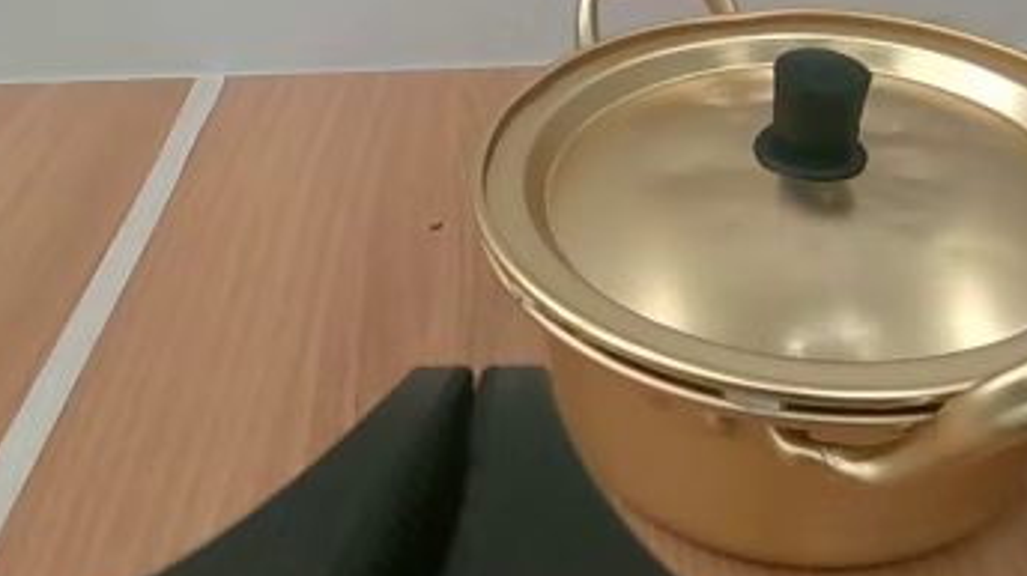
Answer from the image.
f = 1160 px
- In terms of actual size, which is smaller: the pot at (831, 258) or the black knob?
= black knob
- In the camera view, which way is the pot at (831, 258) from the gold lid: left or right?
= left
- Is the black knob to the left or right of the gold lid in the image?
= left
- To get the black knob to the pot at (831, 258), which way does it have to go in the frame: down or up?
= down
